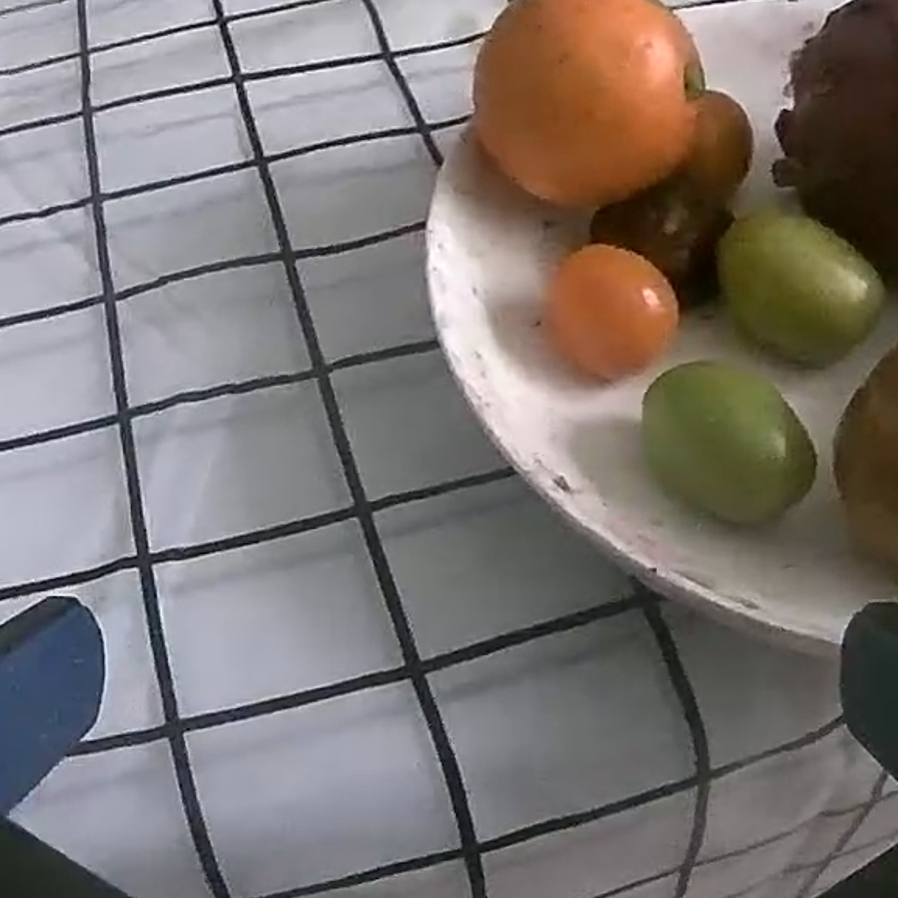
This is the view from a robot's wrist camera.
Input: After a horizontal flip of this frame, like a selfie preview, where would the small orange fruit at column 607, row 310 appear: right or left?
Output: Left
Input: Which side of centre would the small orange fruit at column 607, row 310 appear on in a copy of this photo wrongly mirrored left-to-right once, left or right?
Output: Left
